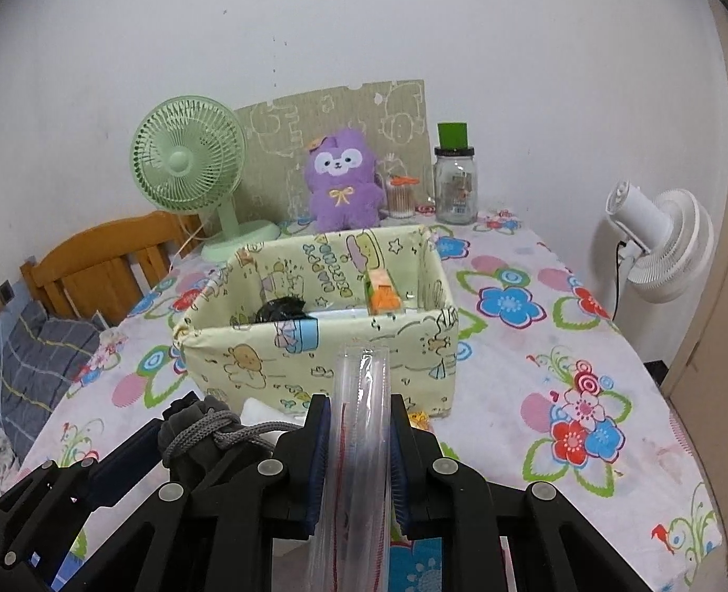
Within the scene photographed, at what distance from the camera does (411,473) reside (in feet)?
0.240

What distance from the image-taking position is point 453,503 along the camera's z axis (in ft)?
0.201

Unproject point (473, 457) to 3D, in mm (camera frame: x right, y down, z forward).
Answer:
(78, 111, 197)

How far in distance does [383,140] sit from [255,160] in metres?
0.280

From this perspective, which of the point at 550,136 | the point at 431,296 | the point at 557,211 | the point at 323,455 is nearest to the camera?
the point at 323,455

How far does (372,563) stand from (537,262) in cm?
44.7

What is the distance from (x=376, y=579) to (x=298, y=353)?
14.3cm

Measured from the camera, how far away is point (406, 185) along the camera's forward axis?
59.2 cm

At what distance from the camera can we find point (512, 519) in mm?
59

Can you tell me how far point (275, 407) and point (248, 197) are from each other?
59.7 cm

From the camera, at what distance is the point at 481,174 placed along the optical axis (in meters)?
0.645

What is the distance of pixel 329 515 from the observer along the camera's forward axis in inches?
3.37

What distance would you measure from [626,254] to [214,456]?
79.8 cm

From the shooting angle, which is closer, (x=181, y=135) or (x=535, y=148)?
(x=181, y=135)

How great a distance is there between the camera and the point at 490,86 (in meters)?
0.541

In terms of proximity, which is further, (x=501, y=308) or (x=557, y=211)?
(x=557, y=211)

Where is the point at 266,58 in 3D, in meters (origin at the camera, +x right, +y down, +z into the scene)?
(-0.198, -0.507, 0.525)

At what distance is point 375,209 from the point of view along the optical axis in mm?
578

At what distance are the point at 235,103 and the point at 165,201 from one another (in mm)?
281

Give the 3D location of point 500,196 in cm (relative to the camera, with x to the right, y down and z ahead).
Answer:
(30.8, -23.0, 66.7)

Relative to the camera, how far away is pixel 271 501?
0.064 meters

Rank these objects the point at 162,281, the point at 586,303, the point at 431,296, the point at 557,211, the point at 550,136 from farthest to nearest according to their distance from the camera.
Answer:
the point at 557,211 → the point at 550,136 → the point at 162,281 → the point at 586,303 → the point at 431,296

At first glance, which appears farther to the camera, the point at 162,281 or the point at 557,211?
the point at 557,211
